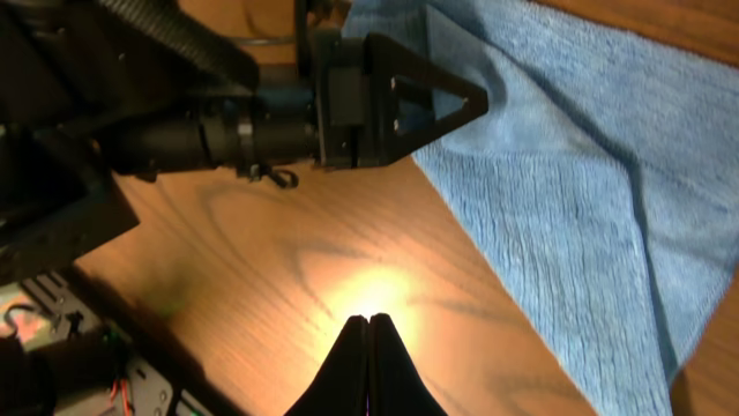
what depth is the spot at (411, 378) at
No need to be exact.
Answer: From the lens, the spot at (411, 378) is about 62 millimetres away.
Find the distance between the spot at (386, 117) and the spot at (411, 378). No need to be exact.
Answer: The Euclidean distance from the spot at (386, 117) to the spot at (411, 378) measures 143 millimetres.
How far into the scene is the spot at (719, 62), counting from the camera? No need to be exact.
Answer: The z-distance from the camera to the spot at (719, 62) is 205 millimetres.
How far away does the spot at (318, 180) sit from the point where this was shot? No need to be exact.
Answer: The spot at (318, 180) has a depth from the camera of 310 millimetres.
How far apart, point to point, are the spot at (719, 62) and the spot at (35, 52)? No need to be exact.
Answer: Going straight from the spot at (719, 62) to the spot at (35, 52) covers 318 millimetres.
